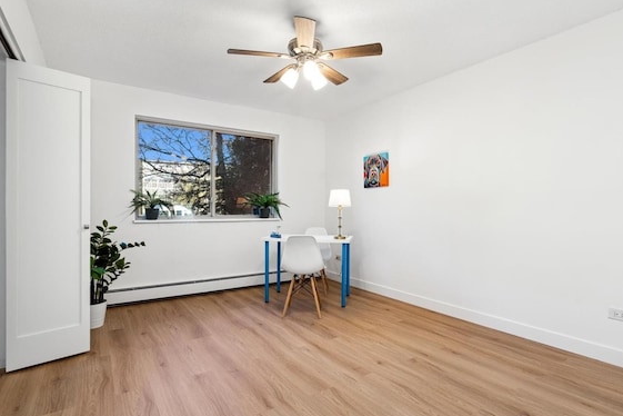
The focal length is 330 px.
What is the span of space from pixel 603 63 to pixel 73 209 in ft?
12.9

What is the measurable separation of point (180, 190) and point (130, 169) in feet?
2.00

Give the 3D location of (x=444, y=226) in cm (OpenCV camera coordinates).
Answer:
(140, 19, 339)

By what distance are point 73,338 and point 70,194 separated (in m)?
1.03

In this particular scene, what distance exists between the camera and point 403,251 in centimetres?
383

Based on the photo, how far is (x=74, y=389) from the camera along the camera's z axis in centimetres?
196

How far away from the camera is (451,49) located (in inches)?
112

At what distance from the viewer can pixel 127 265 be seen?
10.5 ft

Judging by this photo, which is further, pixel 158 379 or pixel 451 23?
pixel 451 23

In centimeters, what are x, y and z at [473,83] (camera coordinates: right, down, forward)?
(157, -119, 315)

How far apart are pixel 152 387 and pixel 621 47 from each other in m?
3.83

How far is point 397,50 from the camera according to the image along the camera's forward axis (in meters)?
2.87

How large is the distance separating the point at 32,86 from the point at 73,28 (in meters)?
0.70

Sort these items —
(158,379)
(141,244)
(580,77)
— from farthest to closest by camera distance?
(141,244), (580,77), (158,379)

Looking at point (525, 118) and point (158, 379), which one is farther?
point (525, 118)

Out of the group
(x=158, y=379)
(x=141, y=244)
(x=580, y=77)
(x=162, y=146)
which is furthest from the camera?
(x=162, y=146)

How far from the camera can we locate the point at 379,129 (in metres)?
4.18

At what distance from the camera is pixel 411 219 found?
3757 millimetres

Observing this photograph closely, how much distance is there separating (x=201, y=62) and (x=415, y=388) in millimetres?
3231

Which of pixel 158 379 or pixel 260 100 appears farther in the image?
pixel 260 100

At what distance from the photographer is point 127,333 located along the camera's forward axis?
2854 millimetres

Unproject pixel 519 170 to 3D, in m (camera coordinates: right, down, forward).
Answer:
(1.79, -0.32, 2.78)

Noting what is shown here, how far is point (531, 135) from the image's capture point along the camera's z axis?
8.86ft
